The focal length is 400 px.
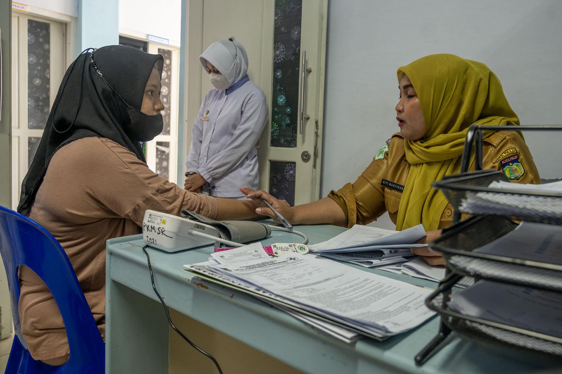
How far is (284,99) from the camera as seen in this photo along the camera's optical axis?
2.42 meters

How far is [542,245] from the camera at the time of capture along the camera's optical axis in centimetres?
46

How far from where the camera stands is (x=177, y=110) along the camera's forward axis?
5.21m

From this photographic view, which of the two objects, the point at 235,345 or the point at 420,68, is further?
the point at 420,68

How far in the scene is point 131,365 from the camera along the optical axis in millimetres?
963

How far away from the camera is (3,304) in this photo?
5.95 feet

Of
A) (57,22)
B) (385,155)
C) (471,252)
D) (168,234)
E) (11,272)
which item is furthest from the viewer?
(57,22)

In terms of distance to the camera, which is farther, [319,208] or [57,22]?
[57,22]

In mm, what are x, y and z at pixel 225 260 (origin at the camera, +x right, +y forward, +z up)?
(-97, 700, -130)

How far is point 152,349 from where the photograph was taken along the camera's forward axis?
1.04 meters

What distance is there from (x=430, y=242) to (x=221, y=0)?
8.62 ft

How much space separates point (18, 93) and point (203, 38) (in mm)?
2224

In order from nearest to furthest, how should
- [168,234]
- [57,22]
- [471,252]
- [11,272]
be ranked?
1. [471,252]
2. [168,234]
3. [11,272]
4. [57,22]

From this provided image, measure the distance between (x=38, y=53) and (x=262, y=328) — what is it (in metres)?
4.36

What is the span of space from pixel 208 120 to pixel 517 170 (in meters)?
1.81

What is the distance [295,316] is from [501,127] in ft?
1.17

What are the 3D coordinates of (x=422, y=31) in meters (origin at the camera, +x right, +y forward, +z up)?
(0.68, 1.90, 0.74)

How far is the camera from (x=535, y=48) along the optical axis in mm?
1607

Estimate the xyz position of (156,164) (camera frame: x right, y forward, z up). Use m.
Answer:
(-1.57, 4.99, 0.29)

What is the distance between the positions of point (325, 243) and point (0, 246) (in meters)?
0.81

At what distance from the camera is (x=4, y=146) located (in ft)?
5.69

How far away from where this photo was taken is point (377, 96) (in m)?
2.08

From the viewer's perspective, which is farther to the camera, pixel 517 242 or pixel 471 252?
pixel 517 242
